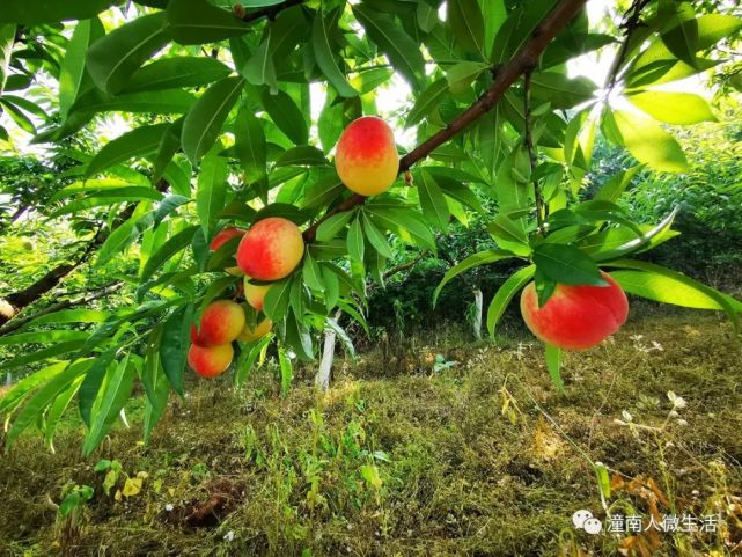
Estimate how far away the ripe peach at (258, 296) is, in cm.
55.9
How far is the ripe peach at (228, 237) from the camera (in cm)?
58.9
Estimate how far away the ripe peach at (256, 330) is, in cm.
66.9
